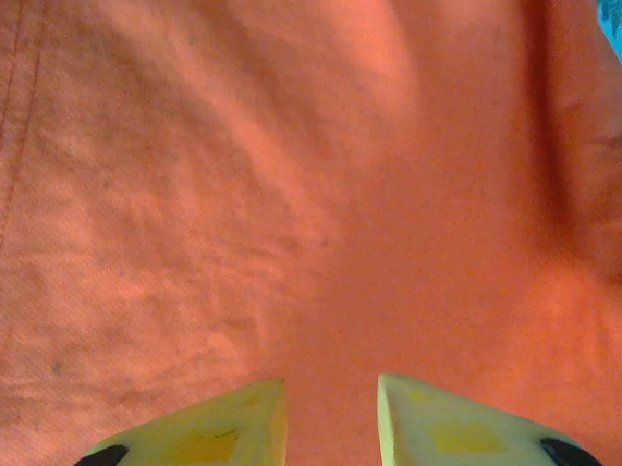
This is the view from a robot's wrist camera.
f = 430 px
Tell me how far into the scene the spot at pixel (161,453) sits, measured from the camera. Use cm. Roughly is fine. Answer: Approx. 6 cm
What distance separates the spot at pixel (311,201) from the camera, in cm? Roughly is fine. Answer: Approx. 19 cm
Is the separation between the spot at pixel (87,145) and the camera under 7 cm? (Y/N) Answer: N
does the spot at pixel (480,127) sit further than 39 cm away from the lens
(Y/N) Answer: N
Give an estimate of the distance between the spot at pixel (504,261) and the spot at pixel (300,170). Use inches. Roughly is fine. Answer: Approx. 6 in
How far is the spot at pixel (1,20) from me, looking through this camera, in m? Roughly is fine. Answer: Approx. 0.14 m
